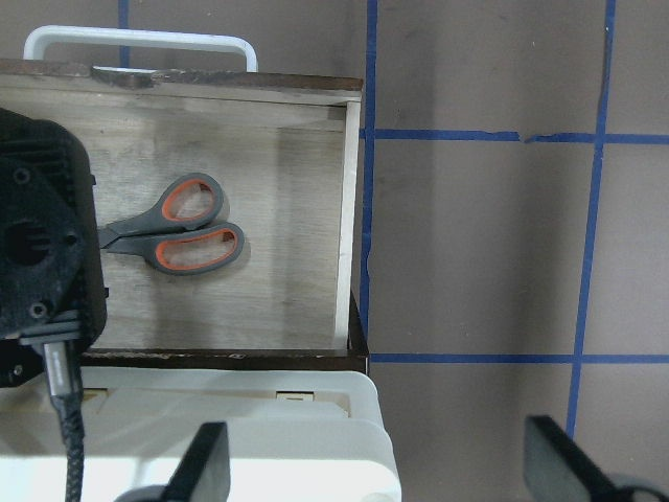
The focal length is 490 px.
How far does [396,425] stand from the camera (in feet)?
1.793

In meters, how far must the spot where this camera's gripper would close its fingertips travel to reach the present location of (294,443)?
0.092

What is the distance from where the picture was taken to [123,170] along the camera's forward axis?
382 mm

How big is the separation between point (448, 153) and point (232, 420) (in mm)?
355

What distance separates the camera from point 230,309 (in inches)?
15.43

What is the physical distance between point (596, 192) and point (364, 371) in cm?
35.2

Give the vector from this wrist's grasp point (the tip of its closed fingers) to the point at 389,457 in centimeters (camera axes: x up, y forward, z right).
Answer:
(-4.2, 7.5, 1.4)

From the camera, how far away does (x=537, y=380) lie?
21.34 inches

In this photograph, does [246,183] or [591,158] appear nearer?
[246,183]

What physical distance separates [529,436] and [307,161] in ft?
0.942

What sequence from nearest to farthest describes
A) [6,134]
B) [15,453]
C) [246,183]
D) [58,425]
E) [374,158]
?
[6,134] → [15,453] → [58,425] → [246,183] → [374,158]

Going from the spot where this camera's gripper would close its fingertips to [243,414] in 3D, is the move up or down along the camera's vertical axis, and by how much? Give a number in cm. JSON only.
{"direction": "down", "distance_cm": 3.0}

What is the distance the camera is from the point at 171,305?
39.1 centimetres

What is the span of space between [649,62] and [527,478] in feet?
1.663

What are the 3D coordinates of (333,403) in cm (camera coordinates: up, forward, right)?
(-8.7, 28.2, -0.1)

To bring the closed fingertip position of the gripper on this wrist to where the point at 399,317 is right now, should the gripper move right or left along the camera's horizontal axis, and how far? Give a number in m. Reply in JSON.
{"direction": "right", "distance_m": 0.057}

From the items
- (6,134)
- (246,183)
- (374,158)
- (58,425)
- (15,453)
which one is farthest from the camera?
(374,158)

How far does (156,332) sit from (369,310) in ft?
0.736

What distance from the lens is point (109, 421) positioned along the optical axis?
252 mm

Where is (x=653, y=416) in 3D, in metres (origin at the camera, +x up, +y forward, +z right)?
(-0.188, 0.553, 0.365)

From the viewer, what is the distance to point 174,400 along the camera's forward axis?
274 mm

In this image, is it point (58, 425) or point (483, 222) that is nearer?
point (58, 425)

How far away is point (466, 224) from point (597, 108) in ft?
0.580

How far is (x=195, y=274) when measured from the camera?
15.03 inches

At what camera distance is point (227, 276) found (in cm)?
39.0

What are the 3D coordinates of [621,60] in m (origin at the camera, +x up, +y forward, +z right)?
(0.196, 0.489, 0.289)

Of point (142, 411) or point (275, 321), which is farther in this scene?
point (275, 321)
